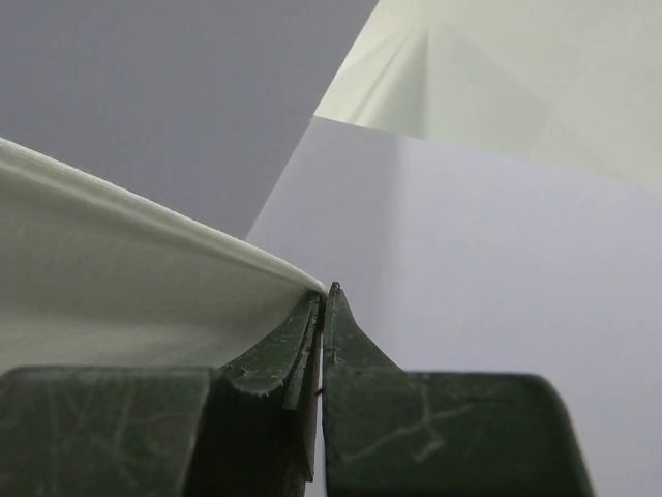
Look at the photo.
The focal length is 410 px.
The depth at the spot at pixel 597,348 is 34 centimetres.
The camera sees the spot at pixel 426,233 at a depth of 50 centimetres.
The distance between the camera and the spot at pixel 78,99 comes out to 58 centimetres.
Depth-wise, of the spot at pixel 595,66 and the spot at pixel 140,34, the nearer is the spot at pixel 595,66.
